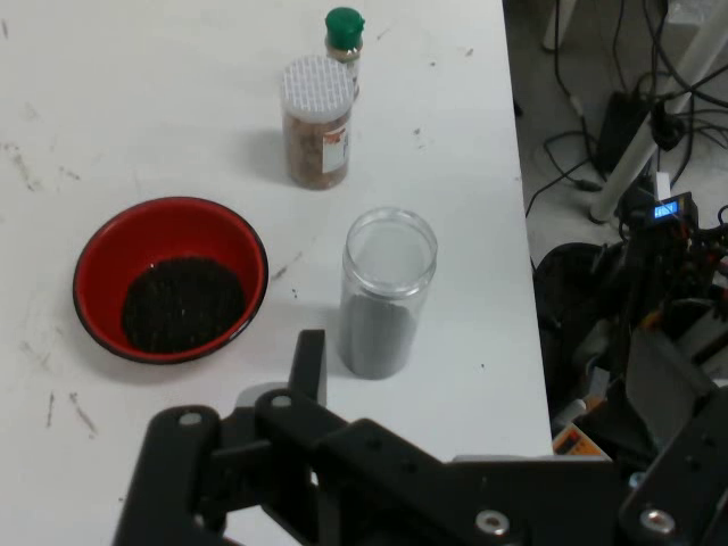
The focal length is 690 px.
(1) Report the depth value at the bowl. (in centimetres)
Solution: 61.7
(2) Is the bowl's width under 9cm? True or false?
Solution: False
